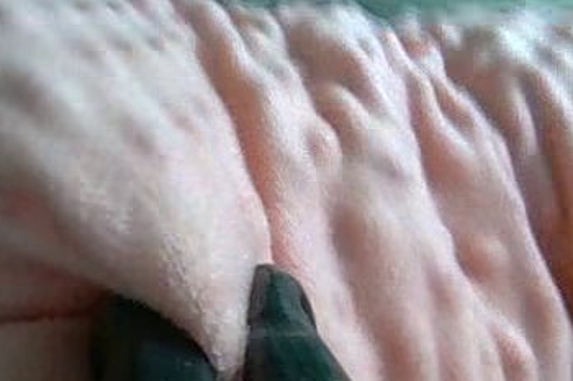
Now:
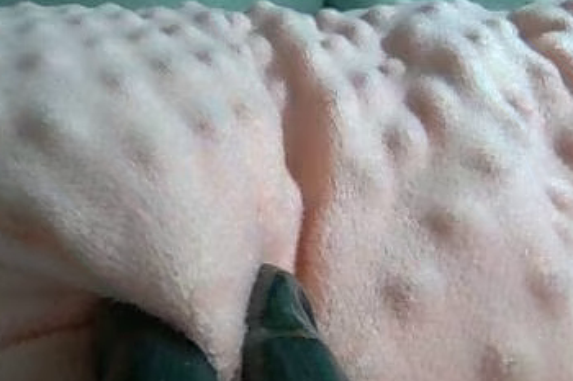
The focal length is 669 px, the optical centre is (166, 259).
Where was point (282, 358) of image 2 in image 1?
on the gripper
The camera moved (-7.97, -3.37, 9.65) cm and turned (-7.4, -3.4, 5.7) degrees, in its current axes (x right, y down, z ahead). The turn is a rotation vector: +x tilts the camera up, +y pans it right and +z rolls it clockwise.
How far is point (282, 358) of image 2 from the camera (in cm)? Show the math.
Same point in image 1: it moves with the camera, so can't triangulate
Depth ≈ 7.0 cm
